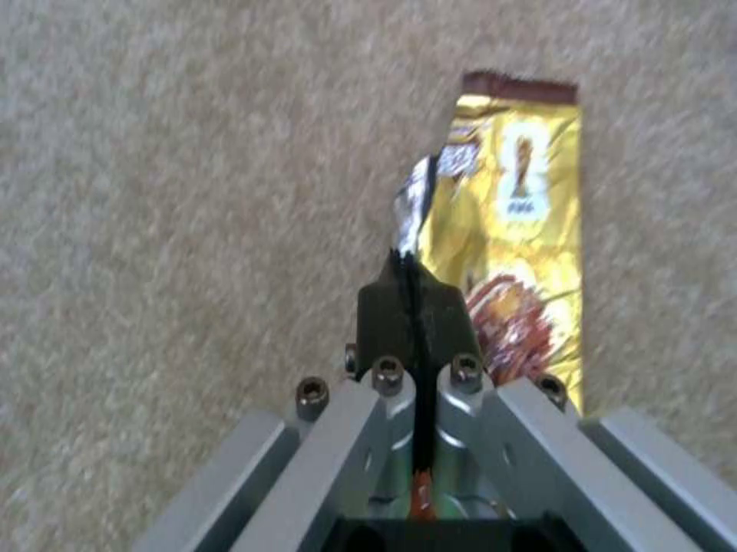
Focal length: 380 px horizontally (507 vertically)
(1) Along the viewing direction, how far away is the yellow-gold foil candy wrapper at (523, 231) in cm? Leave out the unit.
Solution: 14
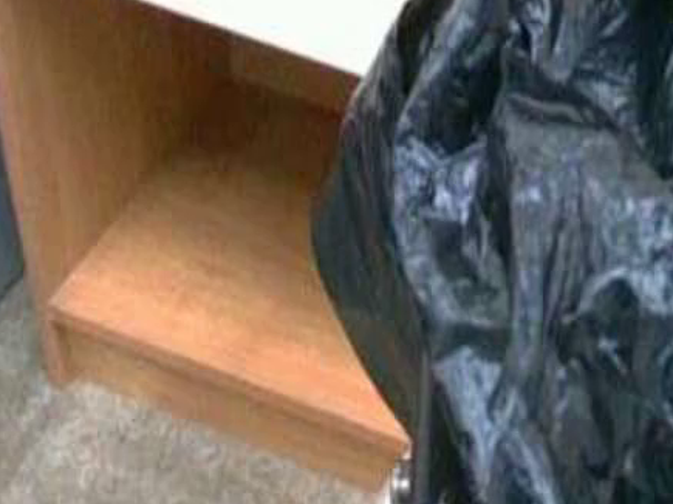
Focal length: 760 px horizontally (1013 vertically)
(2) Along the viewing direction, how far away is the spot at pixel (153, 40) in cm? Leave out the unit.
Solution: 69
